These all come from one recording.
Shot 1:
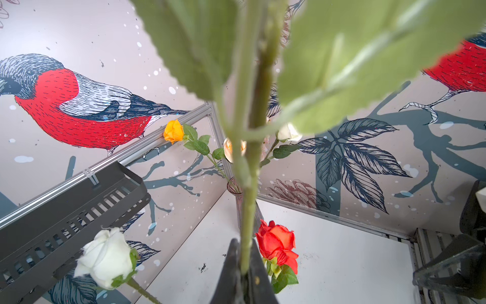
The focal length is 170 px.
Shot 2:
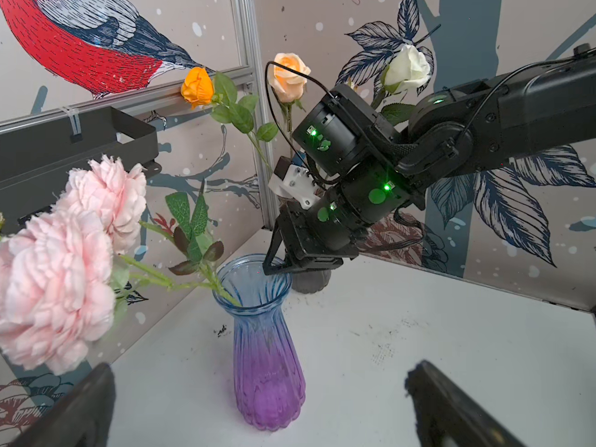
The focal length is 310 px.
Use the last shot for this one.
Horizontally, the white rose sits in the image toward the right.
